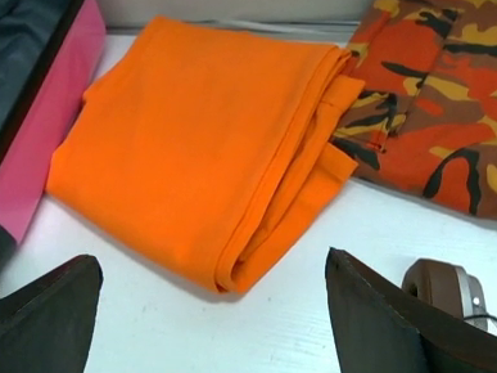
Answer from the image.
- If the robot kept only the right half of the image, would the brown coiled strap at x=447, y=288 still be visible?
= yes
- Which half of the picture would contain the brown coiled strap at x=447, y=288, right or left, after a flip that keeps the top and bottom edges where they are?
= left
